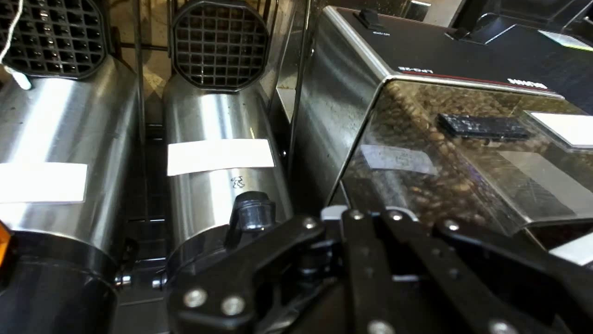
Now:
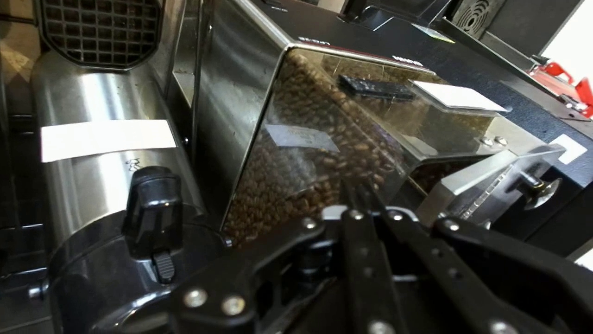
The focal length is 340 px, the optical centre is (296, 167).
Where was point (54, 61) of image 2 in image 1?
[181, 82]
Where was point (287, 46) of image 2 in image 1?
[385, 78]
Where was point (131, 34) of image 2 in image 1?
[242, 59]
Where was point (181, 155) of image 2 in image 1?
[278, 171]
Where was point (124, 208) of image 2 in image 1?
[227, 222]
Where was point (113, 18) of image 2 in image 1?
[228, 47]
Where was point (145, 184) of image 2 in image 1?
[245, 209]
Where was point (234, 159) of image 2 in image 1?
[326, 180]
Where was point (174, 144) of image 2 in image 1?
[272, 164]
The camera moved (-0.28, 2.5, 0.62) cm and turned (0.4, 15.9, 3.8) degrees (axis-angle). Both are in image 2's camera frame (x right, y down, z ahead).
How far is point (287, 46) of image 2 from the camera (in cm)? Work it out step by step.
Same point in image 1: (385, 78)
Lens distortion: small
Without the rotation = (385, 78) rotated by (-0.4, -15.9, -3.8) degrees = (283, 81)
Shift in y = 81 - 46 = 35 px
Pixels from centre = 81 - 167 = -86 px
Depth = (focal length × move down - pixels from centre × move ahead) / shift = (340 × 2.5 - (-86) × 0.62) / 35 = (850 - (-53.32)) / 35 = 903.32 / 35 = 25.8 cm
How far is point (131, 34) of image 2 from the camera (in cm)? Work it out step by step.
Same point in image 1: (242, 59)
Lens distortion: small
Without the rotation = (242, 59) rotated by (-0.4, -15.9, -3.8) degrees = (130, 59)
Shift in y = 59 - 34 = 25 px
Pixels from centre = 59 - 167 = -108 px
Depth = (focal length × move down - pixels from centre × move ahead) / shift = (340 × 2.5 - (-108) × 0.62) / 25 = (850 - (-66.96)) / 25 = 916.96 / 25 = 36.7 cm
